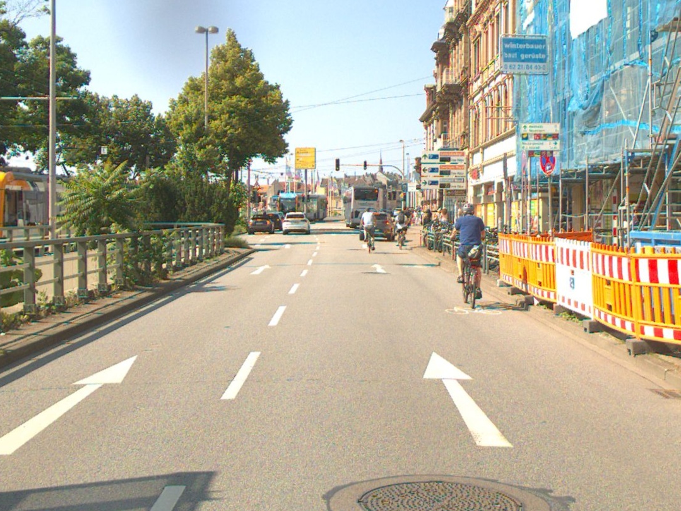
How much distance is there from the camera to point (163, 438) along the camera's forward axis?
23.9ft

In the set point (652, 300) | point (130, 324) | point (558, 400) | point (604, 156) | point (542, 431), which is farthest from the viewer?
point (604, 156)

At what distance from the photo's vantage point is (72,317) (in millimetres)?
15527

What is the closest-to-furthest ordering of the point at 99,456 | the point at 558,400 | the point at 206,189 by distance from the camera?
the point at 99,456 → the point at 558,400 → the point at 206,189

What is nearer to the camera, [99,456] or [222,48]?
[99,456]

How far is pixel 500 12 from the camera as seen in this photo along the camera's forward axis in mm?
51767

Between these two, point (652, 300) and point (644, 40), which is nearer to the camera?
point (652, 300)

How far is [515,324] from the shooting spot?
15.3 m

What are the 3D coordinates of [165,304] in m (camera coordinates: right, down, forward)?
(-3.24, 0.86, 19.03)

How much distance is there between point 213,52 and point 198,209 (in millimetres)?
30438

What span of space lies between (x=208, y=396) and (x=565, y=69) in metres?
21.6

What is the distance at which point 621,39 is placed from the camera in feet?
73.9

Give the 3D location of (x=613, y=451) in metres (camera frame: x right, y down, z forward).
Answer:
(1.89, 1.29, 7.06)

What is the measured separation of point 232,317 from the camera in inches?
636

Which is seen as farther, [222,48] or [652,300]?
[222,48]

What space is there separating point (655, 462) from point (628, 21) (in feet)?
55.5

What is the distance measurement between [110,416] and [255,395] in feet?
4.48

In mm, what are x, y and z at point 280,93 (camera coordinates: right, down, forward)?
(-4192, -10814, 71137)

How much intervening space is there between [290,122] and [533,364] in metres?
63.8

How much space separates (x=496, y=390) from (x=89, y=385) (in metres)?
3.83

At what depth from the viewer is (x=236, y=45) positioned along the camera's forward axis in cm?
7234

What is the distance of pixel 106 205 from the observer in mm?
22561

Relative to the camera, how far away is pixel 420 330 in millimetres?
14326
